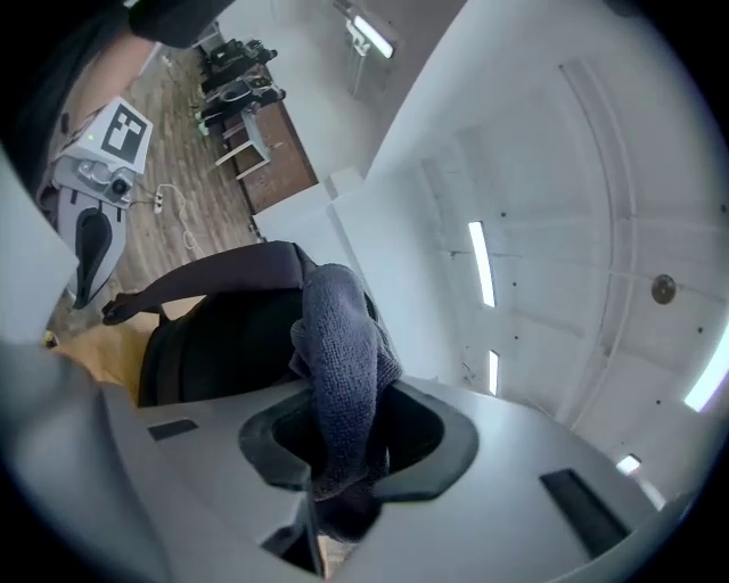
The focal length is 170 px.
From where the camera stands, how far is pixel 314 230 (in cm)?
307.2

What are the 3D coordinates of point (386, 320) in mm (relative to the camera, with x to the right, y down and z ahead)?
(547, 674, 3605)

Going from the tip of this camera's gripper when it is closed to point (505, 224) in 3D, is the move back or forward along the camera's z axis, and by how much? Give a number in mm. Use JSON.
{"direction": "forward", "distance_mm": 1828}

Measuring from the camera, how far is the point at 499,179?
168.0 cm

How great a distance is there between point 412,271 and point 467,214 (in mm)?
1484

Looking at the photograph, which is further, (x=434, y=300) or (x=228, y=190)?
(x=434, y=300)

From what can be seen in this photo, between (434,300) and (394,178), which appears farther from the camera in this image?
(434,300)

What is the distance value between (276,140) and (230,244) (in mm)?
2458

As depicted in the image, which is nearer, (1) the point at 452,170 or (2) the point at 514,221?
(2) the point at 514,221

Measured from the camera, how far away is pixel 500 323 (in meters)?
2.696

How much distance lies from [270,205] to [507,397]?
668.6 cm

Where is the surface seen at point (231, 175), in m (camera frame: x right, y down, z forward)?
(-2.394, -2.099, 2.410)

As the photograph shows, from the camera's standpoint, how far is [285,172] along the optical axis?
109.58 inches

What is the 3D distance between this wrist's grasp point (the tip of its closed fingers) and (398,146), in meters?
2.554

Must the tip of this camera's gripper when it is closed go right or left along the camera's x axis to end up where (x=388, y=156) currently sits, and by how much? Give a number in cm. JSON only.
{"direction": "right", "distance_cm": 39.4}

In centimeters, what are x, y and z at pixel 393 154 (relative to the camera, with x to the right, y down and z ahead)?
(44.9, -185.5, 200.0)

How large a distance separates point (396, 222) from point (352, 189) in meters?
1.036

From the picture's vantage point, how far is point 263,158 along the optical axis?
2625mm

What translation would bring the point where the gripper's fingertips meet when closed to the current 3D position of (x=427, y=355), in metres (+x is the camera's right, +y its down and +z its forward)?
(1.665, 1.613, 3.864)

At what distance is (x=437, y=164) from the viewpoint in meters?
2.437

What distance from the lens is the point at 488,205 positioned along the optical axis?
2045 mm

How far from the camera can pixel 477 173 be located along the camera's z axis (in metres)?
1.918

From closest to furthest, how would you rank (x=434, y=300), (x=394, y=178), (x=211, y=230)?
1. (x=211, y=230)
2. (x=394, y=178)
3. (x=434, y=300)

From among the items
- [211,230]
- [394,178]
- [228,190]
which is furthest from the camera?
[394,178]

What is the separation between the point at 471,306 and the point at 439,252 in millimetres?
1354

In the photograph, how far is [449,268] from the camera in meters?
3.434

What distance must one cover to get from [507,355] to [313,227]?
4597mm
